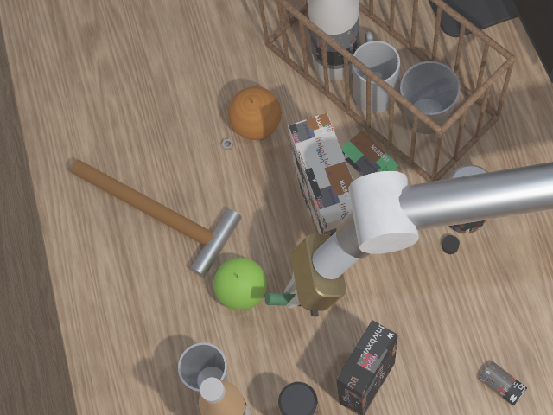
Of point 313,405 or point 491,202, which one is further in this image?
point 313,405

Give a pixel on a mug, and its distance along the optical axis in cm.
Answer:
(382, 66), 175.8 cm

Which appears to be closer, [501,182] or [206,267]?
[501,182]

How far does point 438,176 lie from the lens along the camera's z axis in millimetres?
1702

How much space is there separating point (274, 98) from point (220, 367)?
42.5cm

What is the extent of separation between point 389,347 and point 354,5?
0.51m

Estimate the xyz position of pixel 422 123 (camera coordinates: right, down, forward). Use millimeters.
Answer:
(224, -129, 1690)

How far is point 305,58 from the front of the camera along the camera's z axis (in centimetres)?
172.1

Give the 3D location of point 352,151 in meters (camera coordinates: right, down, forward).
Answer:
(0.121, -0.088, 1.739)

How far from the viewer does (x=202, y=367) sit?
1.62m

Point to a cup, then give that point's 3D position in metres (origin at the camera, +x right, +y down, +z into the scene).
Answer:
[430,92], at (0.244, -0.181, 1.742)

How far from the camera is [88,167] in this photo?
5.709 ft

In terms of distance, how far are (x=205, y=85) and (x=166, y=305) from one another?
375 millimetres

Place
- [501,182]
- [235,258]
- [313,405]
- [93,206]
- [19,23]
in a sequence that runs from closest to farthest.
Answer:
[501,182]
[313,405]
[235,258]
[93,206]
[19,23]

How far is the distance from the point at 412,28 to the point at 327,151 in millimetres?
313

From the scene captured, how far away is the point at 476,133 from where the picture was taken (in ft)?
5.59

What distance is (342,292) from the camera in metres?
1.45

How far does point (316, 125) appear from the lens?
154.9cm

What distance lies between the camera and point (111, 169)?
69.35 inches
